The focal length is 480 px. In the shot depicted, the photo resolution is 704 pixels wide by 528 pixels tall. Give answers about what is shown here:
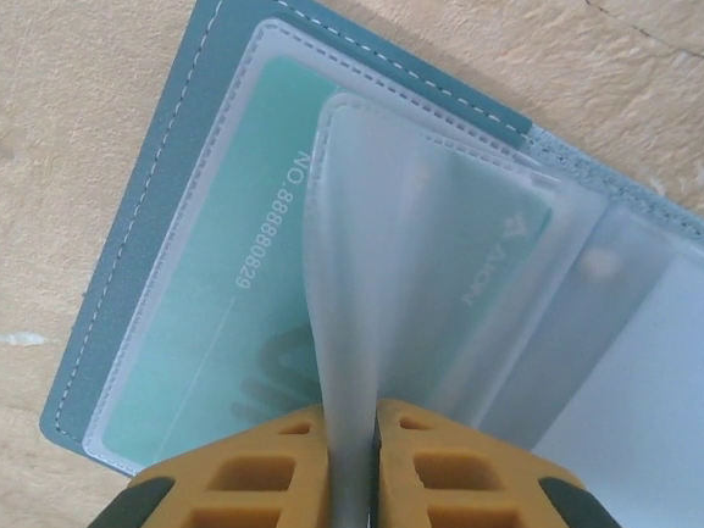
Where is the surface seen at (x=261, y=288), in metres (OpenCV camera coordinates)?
(-0.018, 0.005, 0.094)

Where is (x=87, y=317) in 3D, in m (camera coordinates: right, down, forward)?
(-0.056, 0.011, 0.102)

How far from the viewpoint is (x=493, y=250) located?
88 millimetres

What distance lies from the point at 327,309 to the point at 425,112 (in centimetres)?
4.0

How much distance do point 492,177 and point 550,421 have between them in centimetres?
5.1

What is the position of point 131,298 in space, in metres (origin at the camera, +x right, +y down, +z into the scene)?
(-0.045, 0.007, 0.099)

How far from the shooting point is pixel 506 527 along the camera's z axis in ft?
0.200

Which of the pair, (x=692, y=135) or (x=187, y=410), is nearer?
(x=692, y=135)

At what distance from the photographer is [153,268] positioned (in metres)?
0.096

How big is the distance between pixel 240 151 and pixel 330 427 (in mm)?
51

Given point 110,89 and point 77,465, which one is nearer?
point 110,89

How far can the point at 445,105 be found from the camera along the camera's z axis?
0.273ft

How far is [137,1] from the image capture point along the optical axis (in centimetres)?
8.4

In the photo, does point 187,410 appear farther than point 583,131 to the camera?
Yes

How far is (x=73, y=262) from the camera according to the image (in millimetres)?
99

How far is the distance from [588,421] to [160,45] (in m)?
0.110

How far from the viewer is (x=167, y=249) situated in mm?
95

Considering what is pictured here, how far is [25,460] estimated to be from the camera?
0.374 ft

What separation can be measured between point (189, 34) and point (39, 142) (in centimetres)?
3.7

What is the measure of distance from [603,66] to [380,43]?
38mm

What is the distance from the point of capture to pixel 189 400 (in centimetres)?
10.3
